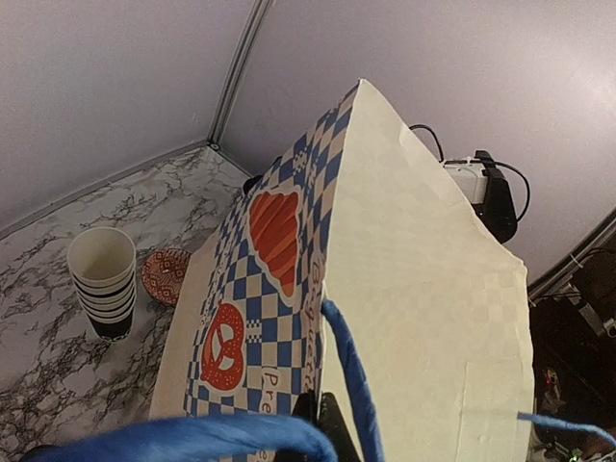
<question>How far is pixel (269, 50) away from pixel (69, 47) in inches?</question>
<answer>Roughly 20.7 in</answer>
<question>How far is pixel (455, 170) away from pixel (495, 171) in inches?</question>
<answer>Roughly 2.5 in</answer>
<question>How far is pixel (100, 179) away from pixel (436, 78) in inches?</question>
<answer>Roughly 31.9 in</answer>
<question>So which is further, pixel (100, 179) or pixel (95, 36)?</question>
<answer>Pixel (100, 179)</answer>
